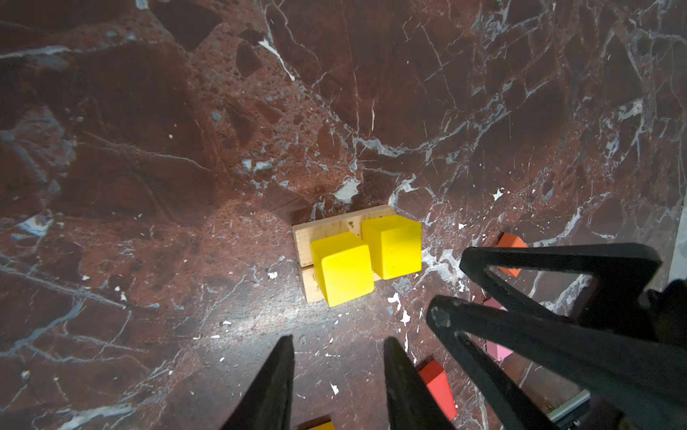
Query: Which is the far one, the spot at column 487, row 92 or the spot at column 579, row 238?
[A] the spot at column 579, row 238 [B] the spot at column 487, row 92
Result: A
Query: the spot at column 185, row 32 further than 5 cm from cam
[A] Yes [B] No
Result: A
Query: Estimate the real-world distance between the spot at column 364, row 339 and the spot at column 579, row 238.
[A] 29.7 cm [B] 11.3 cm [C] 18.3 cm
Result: A
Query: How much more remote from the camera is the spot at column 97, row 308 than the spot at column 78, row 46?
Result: 2.0 cm
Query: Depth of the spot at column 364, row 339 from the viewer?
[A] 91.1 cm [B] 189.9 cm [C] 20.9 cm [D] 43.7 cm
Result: C
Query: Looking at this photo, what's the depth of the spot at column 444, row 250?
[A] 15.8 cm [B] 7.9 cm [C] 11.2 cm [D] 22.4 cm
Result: D
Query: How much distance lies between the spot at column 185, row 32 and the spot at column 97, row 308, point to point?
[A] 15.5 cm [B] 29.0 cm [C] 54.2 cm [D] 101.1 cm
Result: A
